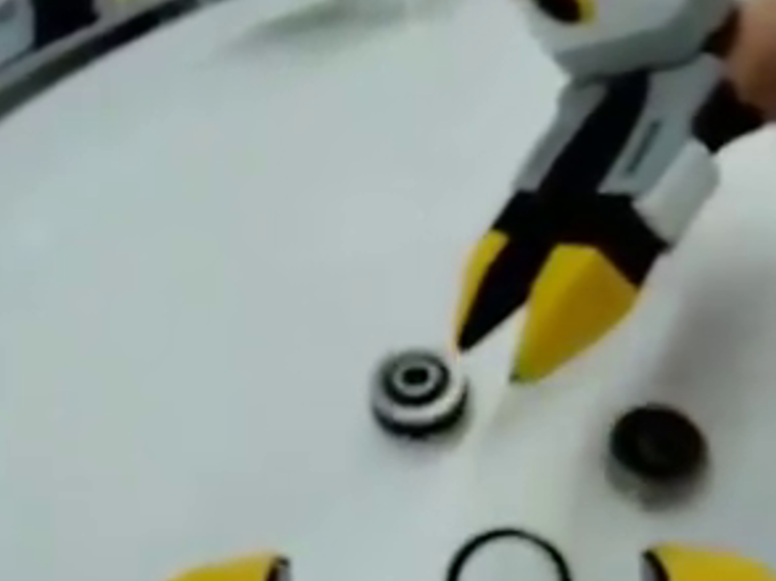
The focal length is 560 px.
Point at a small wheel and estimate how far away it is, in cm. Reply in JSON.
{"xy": [420, 394], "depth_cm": 23.5}
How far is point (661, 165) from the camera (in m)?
0.173
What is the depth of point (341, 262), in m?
0.336
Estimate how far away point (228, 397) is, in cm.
26.5
